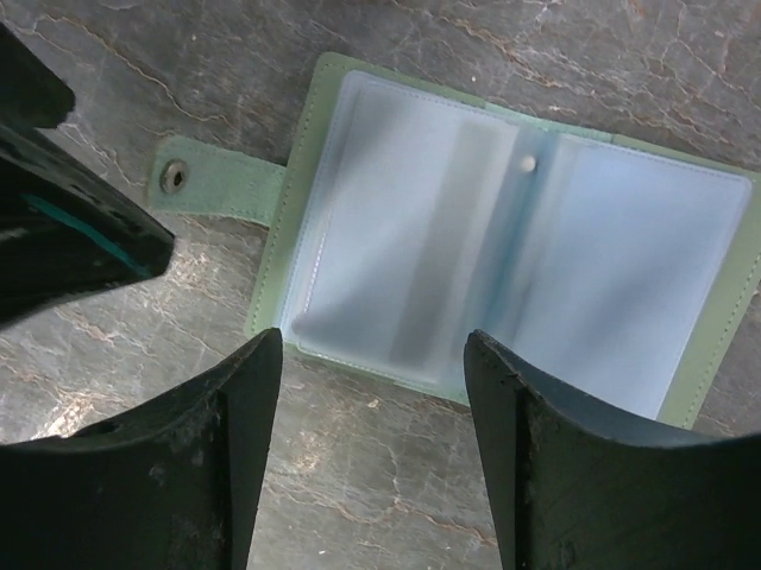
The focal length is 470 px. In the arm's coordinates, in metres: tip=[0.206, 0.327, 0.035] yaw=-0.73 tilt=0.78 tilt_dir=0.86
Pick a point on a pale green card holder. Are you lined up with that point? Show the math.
Pale green card holder: pixel (236, 184)
Spot straight below the gripper: (373, 331)
Offset right in the image ~ -0.048 m
Offset up in the image ~ 0.052 m
Image right, in the arm's axes = (cos(yaw), sin(yaw)) = (cos(-0.73), sin(-0.73)) = (0.745, -0.667)
Image up, in the arm's axes = (-sin(yaw), cos(yaw)) = (0.667, 0.745)
Move = offset right * image right + offset up * image up = -0.048 * (0.745, -0.667) + 0.052 * (0.667, 0.745) = (-0.001, 0.071) m
Goal = tip + move = (0.206, 0.327) + (-0.001, 0.071) = (0.205, 0.398) m
Distance to move = sqrt((-0.001)**2 + 0.071**2) = 0.071 m
Lined up (within 0.02 m)? 0.071 >= 0.02, so no
